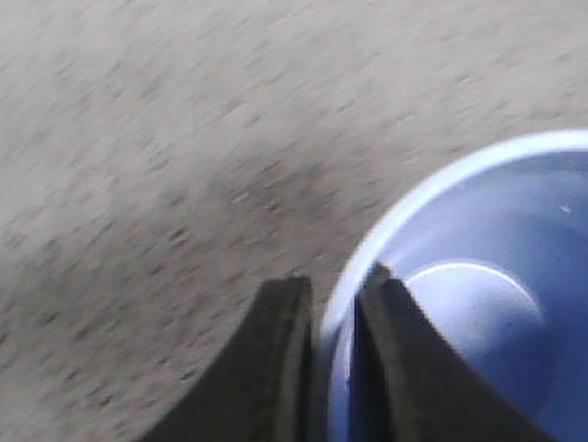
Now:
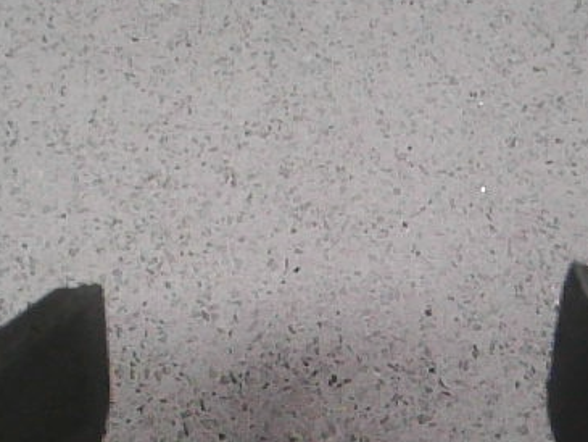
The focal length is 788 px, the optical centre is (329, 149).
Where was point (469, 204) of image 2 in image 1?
out of view
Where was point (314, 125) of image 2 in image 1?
out of view
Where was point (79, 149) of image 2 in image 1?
out of view
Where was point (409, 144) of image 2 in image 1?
out of view
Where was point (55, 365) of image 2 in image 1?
on the gripper
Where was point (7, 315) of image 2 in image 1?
out of view
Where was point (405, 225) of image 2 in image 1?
out of view
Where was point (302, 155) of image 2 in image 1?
out of view
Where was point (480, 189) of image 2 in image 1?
out of view
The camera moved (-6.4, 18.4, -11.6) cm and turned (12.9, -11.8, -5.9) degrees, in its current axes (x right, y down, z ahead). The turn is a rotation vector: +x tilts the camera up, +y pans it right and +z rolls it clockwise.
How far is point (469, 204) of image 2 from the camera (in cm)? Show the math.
Same point in image 1: out of view, so can't triangulate
Depth: about 29.6 cm
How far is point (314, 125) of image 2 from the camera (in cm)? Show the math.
Same point in image 1: out of view, so can't triangulate
Depth: about 30.4 cm
